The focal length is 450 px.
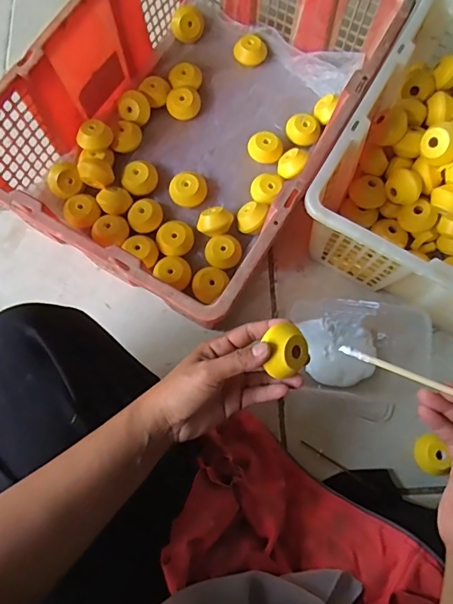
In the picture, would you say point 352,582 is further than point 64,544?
Yes

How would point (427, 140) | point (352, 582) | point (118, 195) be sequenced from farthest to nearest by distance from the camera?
1. point (118, 195)
2. point (427, 140)
3. point (352, 582)

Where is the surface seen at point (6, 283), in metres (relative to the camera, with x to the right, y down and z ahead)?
(-0.297, -0.025, 0.611)

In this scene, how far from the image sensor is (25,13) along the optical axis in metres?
0.76

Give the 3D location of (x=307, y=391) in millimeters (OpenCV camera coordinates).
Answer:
(104, 114, 579)

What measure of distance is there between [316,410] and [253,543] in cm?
19.4

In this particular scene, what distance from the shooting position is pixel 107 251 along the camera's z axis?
44.7 cm

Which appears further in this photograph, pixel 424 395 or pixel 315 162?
pixel 315 162

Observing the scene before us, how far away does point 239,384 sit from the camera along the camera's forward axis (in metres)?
0.42

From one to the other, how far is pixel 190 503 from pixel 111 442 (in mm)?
103

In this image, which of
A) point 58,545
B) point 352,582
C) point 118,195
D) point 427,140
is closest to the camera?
point 58,545

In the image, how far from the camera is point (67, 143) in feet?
2.02

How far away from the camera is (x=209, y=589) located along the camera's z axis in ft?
1.27

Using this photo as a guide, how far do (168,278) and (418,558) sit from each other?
405 mm

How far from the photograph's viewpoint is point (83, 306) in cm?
60.5

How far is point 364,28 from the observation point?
1.991ft

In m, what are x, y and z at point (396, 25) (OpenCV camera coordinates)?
(0.200, -0.326, 0.533)

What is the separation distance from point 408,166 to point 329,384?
30.5 centimetres

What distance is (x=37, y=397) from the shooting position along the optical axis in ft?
1.27

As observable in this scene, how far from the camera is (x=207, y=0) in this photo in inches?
27.32

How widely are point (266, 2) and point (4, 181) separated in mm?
445

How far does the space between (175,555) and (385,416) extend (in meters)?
0.31

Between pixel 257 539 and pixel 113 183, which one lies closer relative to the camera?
pixel 257 539
